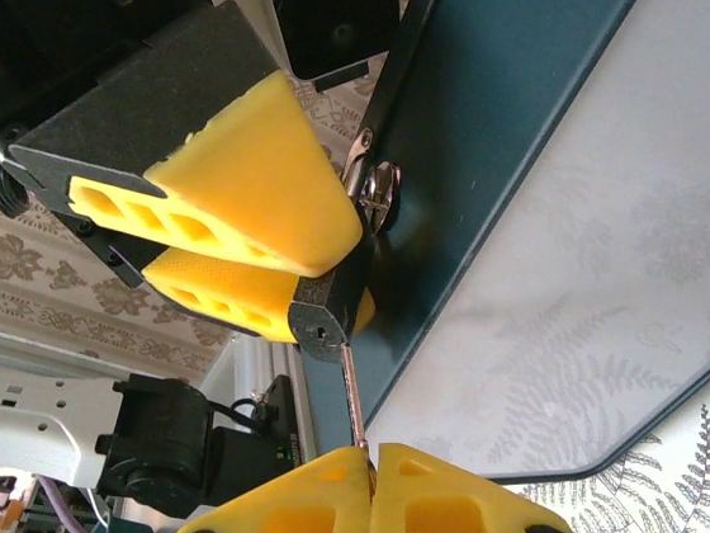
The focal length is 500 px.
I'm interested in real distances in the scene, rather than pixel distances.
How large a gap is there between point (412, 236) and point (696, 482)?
5.78 inches

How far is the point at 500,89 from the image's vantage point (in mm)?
98

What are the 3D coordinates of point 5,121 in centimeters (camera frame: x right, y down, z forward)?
(-7.8, -3.2, 11.2)

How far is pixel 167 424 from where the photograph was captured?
36.1 centimetres

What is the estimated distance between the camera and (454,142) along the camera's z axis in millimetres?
111

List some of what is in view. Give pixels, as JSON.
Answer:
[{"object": "inserted key", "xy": [350, 395]}]

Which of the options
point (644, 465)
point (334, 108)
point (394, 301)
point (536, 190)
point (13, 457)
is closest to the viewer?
point (536, 190)

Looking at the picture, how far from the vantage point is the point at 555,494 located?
21.4cm

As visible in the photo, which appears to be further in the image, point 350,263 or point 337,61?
point 337,61

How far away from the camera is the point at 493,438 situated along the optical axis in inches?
5.86

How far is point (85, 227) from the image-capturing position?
14.3 cm

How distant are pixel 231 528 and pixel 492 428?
0.331 feet

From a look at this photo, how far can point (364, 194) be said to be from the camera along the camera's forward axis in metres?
0.135

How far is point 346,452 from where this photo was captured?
0.086m

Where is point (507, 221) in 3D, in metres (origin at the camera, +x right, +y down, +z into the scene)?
(0.031, -0.009, 0.099)

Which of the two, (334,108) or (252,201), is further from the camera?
(334,108)

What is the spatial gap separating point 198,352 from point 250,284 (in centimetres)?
65.4

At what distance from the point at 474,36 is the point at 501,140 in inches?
1.14
